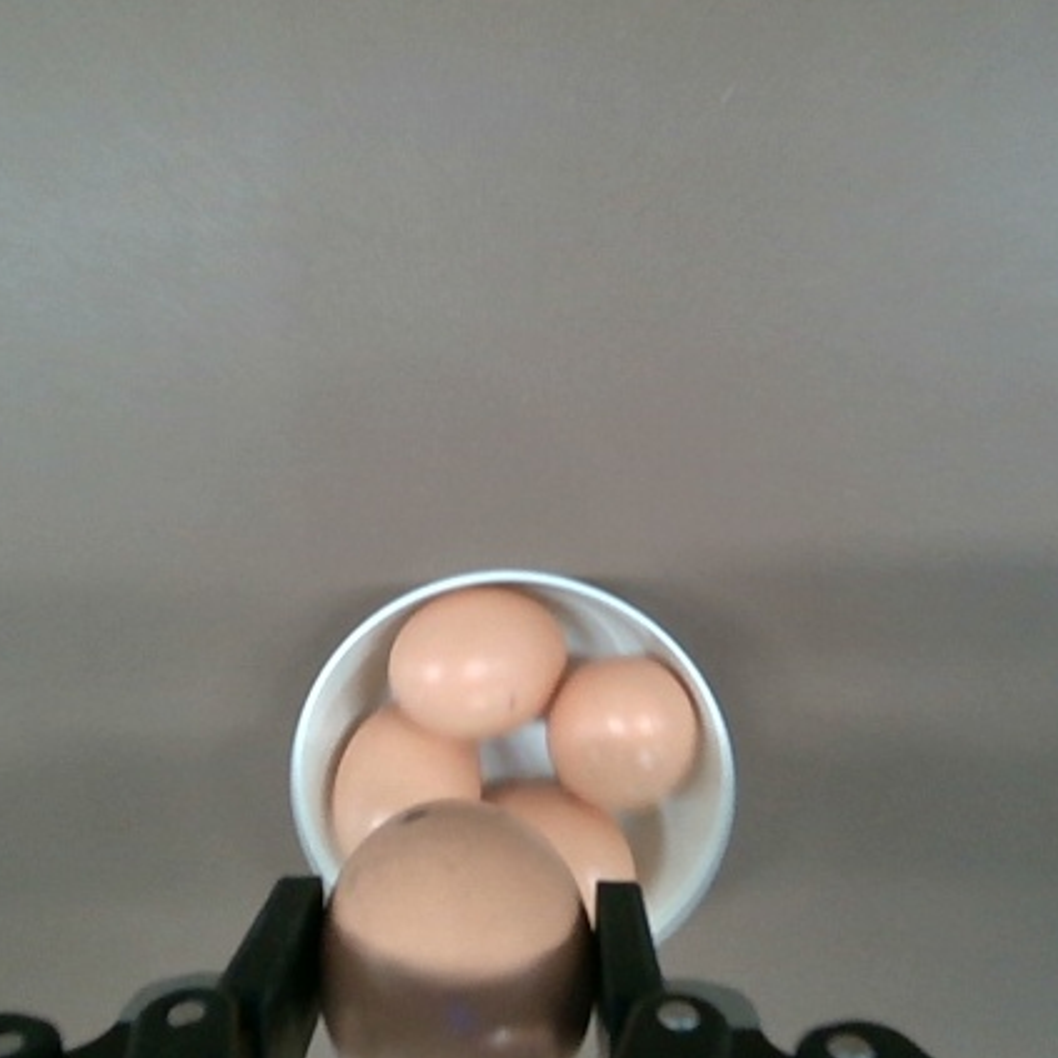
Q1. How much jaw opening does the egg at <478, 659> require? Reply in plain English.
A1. In reality, the egg at <478, 659> is 4.3 cm wide.

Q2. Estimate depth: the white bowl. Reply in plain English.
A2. The white bowl appears at a camera distance of 27.3 cm.

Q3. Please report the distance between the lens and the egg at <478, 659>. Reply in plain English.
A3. The egg at <478, 659> is at a depth of 25.0 cm.

